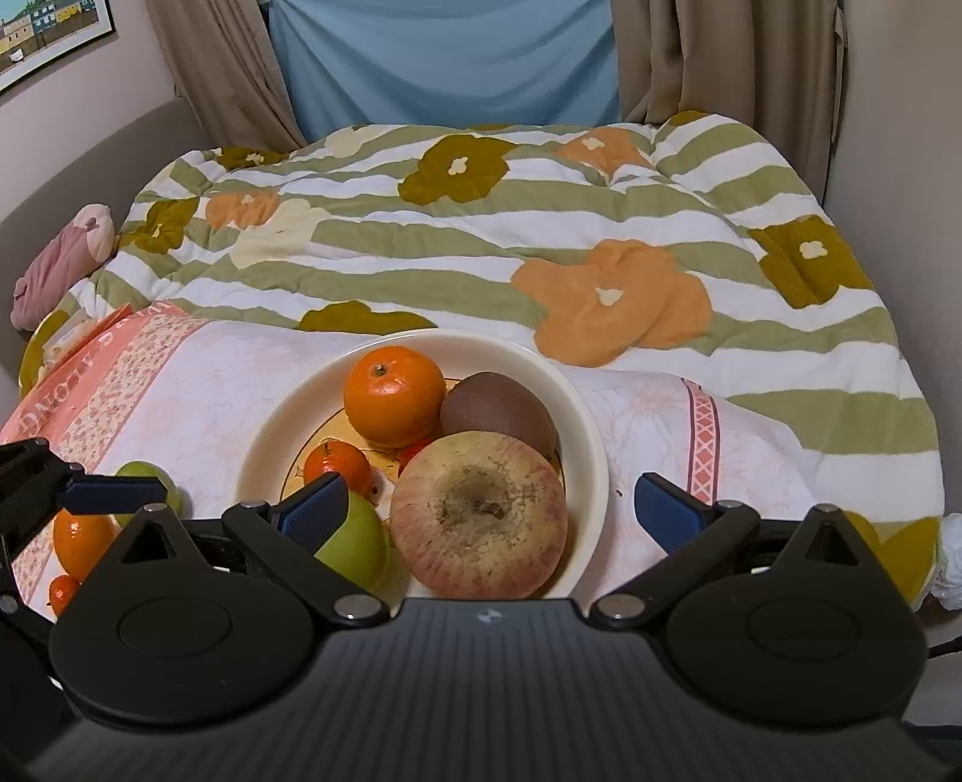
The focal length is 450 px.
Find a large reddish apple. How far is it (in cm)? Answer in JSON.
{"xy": [479, 511], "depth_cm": 15.4}
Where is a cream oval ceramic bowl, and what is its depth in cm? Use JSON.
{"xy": [462, 354], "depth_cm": 26.9}
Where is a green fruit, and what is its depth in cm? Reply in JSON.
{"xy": [355, 552], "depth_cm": 16.7}
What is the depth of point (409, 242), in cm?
73.9
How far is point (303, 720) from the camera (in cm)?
3.4
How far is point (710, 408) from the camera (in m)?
0.248
